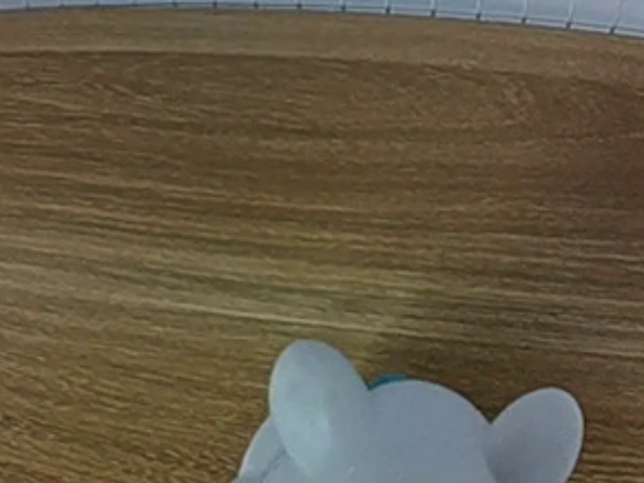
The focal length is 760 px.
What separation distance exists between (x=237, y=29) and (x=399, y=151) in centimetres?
6.3

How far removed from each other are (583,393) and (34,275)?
0.133 meters

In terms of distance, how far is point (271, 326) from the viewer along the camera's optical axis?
16.9cm

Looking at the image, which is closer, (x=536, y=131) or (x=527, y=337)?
(x=527, y=337)

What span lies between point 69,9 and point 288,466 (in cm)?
17.9

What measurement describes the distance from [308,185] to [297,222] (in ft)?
0.034

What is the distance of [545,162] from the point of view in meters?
0.181

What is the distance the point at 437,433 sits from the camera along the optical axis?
3.95 inches

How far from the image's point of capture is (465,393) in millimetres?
157

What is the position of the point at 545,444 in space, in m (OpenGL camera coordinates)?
(0.032, -0.029, -0.102)

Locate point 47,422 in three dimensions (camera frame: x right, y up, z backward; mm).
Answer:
(-63, -41, -164)

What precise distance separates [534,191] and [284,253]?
0.201ft

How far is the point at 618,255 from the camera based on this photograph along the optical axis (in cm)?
16.7

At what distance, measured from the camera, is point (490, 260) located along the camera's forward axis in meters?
0.170

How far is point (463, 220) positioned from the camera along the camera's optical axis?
0.576ft

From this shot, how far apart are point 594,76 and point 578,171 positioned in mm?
32

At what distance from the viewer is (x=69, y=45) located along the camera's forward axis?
218 mm

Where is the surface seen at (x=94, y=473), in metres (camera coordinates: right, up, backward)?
(-0.050, -0.051, -0.158)

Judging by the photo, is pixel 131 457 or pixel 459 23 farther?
pixel 459 23

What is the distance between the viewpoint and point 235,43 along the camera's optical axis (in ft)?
0.686

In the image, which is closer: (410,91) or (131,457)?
(131,457)
